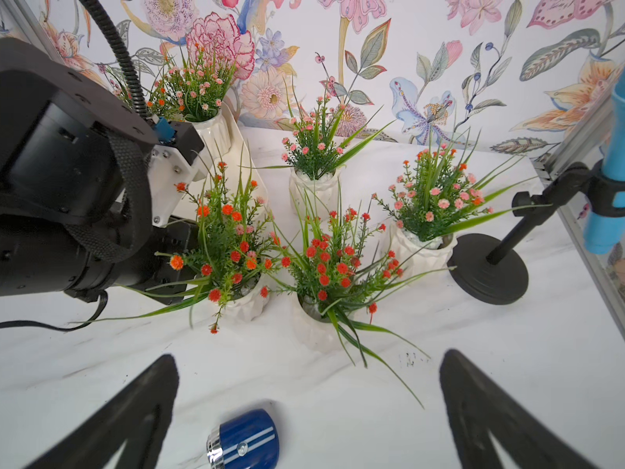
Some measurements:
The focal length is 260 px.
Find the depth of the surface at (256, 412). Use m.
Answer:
From the viewpoint of this photo, the surface at (256, 412) is 0.293m away.
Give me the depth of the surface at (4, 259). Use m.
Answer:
The range from the camera to the surface at (4, 259) is 0.121m.
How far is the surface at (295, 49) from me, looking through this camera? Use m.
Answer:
The surface at (295, 49) is at a depth of 0.508m.
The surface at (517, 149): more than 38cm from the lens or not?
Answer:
yes
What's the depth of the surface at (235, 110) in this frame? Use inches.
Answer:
The surface at (235, 110) lies at roughly 24.8in from the camera.
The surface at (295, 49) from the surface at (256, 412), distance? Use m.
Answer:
The distance from the surface at (295, 49) to the surface at (256, 412) is 0.569m.
